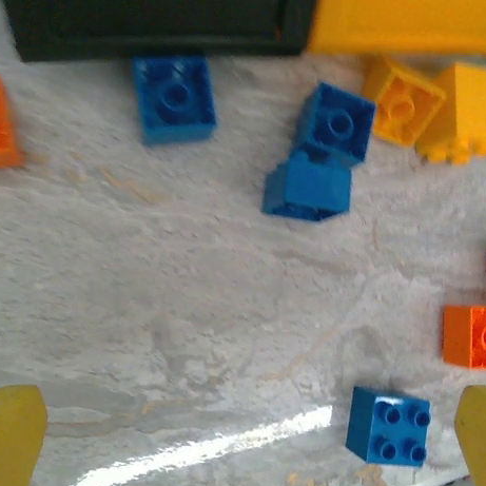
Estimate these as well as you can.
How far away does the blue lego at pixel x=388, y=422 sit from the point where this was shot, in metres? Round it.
roughly 0.19 m
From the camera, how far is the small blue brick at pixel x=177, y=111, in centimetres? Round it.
roughly 18 cm
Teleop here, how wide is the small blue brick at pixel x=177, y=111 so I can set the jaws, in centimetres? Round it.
roughly 3 cm
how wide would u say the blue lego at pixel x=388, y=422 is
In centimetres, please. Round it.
roughly 4 cm
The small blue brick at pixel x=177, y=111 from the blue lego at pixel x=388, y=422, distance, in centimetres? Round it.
roughly 17 cm
